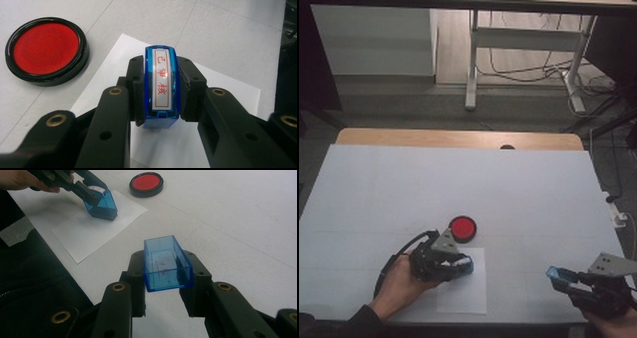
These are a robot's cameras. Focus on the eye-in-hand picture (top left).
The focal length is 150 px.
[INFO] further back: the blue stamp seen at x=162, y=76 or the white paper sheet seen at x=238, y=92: The white paper sheet
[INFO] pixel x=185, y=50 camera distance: 15.9 centimeters
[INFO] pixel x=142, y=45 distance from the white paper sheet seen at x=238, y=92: 10.5 centimeters
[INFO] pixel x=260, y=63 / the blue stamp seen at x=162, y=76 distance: 13.8 centimeters
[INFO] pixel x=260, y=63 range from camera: 16.0 centimeters
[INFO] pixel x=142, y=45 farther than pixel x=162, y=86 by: 7.7 centimeters
